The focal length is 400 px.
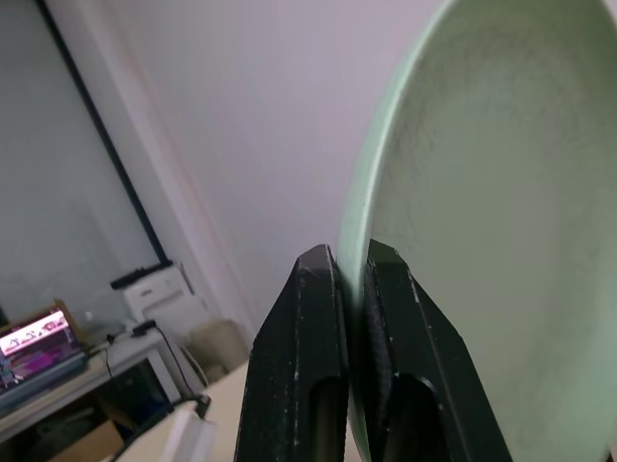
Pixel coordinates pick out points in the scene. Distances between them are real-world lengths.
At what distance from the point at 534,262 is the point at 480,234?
40mm

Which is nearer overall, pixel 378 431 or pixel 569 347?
pixel 378 431

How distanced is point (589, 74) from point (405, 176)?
0.104 metres

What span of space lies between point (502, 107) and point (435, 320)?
0.336 feet

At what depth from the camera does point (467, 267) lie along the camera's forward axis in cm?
13.4

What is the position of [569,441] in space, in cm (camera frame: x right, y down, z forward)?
(10.4, 8.4, 15.7)

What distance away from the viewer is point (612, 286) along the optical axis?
0.175 meters

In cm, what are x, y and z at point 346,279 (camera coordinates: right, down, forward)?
(0.7, 0.9, 7.8)

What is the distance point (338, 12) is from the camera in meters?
0.820

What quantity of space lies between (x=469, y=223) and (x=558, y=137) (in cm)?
6.4

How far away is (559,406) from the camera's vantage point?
0.163 m

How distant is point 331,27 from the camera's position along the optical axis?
2.741ft

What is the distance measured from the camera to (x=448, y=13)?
9.6cm

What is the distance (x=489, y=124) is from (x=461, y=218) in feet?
0.114

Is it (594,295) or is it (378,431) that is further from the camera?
(594,295)

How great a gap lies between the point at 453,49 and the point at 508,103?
0.039 meters

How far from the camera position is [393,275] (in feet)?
0.240

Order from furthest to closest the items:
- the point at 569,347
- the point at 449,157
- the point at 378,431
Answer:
the point at 569,347, the point at 449,157, the point at 378,431

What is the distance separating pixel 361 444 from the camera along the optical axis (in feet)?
0.248

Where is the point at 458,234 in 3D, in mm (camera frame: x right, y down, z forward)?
(49, 1, 130)

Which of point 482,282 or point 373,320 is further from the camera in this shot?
point 482,282

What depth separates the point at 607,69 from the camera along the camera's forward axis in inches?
6.10

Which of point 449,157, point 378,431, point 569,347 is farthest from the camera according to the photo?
point 569,347
